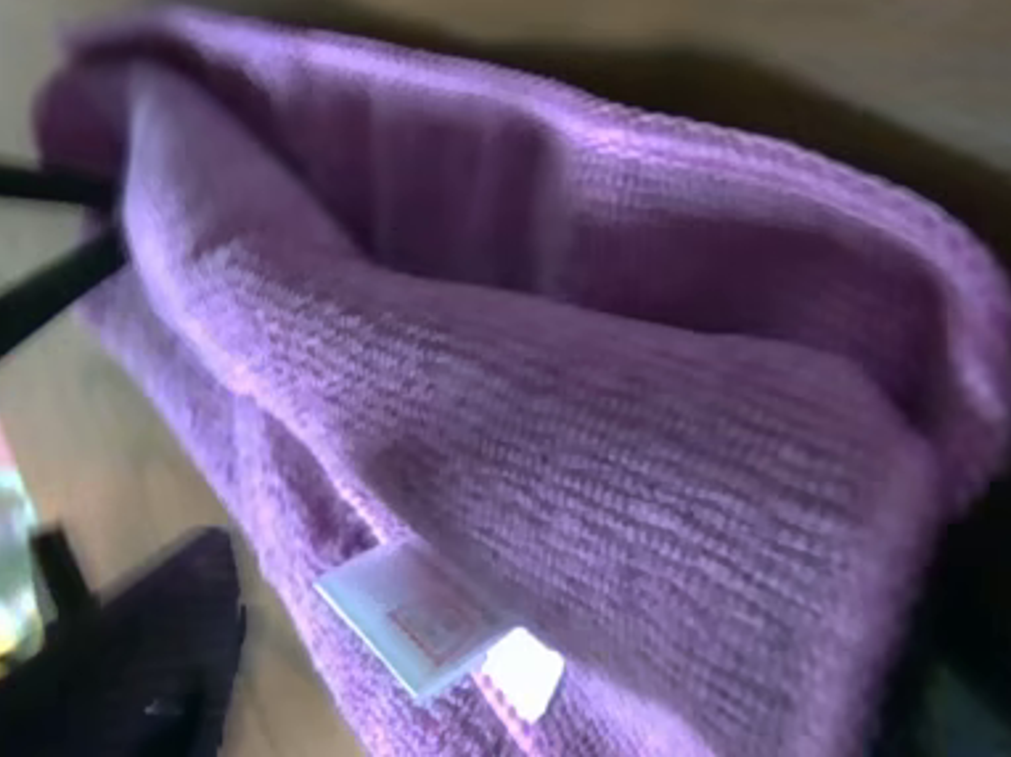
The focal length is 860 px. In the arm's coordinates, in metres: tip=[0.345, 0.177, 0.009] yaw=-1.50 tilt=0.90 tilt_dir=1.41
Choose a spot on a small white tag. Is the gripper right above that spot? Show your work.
Small white tag: pixel (414, 612)
Going straight down, the gripper lands at: (514, 592)
Gap right in the picture ~ -0.013 m
Gap up in the picture ~ -0.007 m
Picture right, in the arm's axes = (cos(yaw), sin(yaw)) = (cos(-1.50), sin(-1.50)) = (0.071, -0.997)
Picture up, in the arm's axes = (-sin(yaw), cos(yaw)) = (0.997, 0.071)
Move = gap right * picture right + gap up * picture up = -0.013 * (0.071, -0.997) + (-0.007) * (0.997, 0.071) = (-0.008, 0.012) m
New position = tip + move = (0.345, 0.177) + (-0.008, 0.012) = (0.337, 0.189) m
Length of the move = sqrt((-0.008)**2 + 0.012**2) = 0.014 m
Lined up (within 0.02 m)? 0.014 < 0.02, so yes
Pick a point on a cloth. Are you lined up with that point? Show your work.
Cloth: pixel (520, 321)
Going straight down, the gripper lands at: (514, 592)
Gap right in the picture ~ -0.005 m
Gap up in the picture ~ 0.029 m
Picture right, in the arm's axes = (cos(yaw), sin(yaw)) = (cos(-1.50), sin(-1.50)) = (0.071, -0.997)
Picture up, in the arm's axes = (-sin(yaw), cos(yaw)) = (0.997, 0.071)
Move = gap right * picture right + gap up * picture up = -0.005 * (0.071, -0.997) + 0.029 * (0.997, 0.071) = (0.029, 0.007) m
New position = tip + move = (0.345, 0.177) + (0.029, 0.007) = (0.374, 0.184) m
Length of the move = sqrt(0.029**2 + 0.007**2) = 0.030 m
Lined up (within 0.02 m)? 0.030 >= 0.02, so no
